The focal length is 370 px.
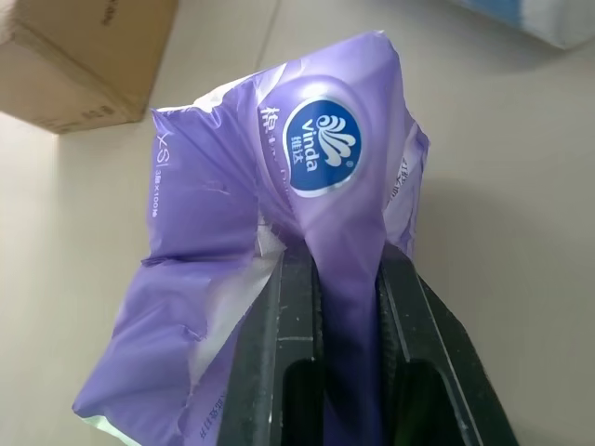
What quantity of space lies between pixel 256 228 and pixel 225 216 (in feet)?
0.039

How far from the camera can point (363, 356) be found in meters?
0.066

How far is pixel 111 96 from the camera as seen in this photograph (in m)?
0.239

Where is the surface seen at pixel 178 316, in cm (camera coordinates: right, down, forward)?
(-3.8, 2.9, 11.5)

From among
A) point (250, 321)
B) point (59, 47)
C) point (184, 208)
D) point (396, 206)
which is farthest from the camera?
point (59, 47)

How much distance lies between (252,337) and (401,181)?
2.03 inches

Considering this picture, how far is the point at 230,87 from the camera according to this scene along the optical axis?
0.114 metres

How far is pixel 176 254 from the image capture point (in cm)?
12.5

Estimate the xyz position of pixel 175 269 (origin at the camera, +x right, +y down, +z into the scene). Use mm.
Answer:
(-41, 15, 122)

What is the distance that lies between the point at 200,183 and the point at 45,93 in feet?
0.655

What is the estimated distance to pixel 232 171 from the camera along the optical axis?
0.370 ft

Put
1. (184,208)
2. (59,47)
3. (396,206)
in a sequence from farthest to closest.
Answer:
(59,47)
(184,208)
(396,206)

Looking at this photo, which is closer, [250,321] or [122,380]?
[250,321]

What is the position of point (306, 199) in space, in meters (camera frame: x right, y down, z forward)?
(0.002, -0.005, 0.072)

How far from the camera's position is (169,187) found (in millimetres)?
124

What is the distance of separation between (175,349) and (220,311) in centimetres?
1.7

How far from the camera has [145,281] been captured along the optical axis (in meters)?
0.123

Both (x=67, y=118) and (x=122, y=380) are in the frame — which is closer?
(x=122, y=380)

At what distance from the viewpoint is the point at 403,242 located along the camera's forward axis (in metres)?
0.095

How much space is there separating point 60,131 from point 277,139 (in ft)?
1.020

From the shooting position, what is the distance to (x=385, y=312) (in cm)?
6.3

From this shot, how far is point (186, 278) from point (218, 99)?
0.191 feet

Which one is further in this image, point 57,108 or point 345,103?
point 57,108
